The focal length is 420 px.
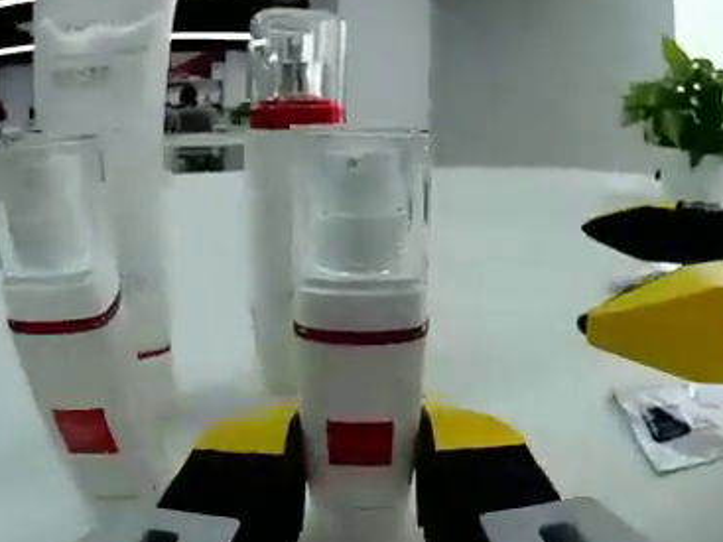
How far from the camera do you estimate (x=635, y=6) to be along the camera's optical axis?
1.737 metres

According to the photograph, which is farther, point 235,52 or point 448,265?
point 235,52

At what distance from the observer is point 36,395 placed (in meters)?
0.077

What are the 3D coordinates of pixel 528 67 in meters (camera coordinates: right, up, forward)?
(1.251, 1.450, 2.633)

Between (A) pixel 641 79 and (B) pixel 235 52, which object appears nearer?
(A) pixel 641 79

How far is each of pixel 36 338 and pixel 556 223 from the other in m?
0.570

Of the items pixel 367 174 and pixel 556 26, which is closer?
pixel 367 174

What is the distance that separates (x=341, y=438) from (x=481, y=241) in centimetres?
37.7

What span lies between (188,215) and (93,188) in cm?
44.7

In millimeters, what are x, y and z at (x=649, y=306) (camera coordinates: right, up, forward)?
(59, -9, 71)

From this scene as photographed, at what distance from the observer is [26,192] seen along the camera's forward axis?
0.069 meters

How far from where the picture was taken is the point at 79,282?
0.078 meters

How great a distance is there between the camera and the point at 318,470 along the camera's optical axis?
9.7 centimetres

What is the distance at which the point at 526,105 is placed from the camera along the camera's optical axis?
2.738 meters

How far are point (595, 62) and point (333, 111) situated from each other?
2.768 metres

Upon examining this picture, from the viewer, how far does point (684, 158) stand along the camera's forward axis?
2.059ft

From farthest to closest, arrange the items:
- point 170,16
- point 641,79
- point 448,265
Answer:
1. point 641,79
2. point 448,265
3. point 170,16

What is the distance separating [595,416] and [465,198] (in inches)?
21.38

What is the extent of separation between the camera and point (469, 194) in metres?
0.721

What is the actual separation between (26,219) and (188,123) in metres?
4.170

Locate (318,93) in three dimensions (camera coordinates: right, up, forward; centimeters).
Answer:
(-1.7, 7.1, 15.6)

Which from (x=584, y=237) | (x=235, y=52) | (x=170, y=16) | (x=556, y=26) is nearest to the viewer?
(x=170, y=16)

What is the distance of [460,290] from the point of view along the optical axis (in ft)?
1.031
